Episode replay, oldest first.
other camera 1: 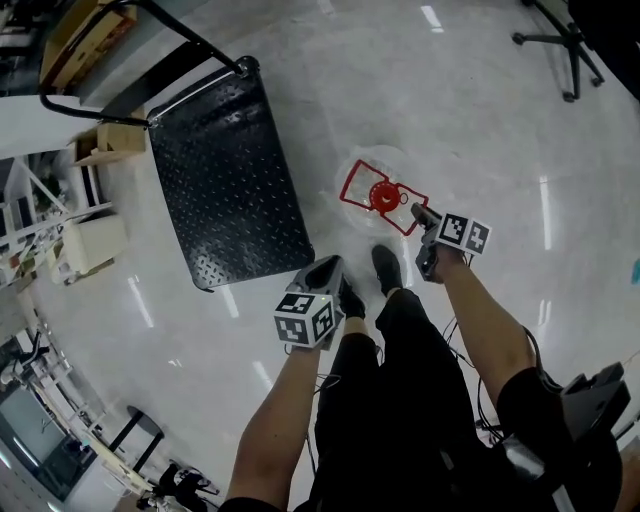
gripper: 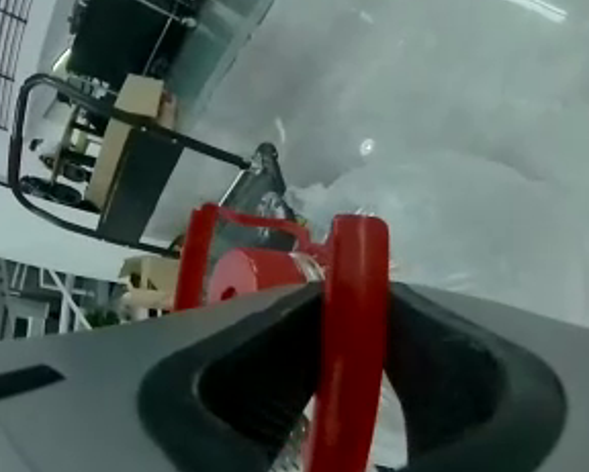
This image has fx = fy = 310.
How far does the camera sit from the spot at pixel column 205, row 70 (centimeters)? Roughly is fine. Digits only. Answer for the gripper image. 132
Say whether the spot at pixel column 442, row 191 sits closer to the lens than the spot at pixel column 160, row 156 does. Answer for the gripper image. yes
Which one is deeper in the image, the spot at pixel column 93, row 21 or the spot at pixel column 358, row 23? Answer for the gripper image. spot at pixel column 93, row 21
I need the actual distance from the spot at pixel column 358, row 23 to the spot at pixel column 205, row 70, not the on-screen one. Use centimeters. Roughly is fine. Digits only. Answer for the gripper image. 80
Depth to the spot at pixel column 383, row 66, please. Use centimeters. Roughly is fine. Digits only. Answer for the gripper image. 78
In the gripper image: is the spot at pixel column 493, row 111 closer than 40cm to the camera no
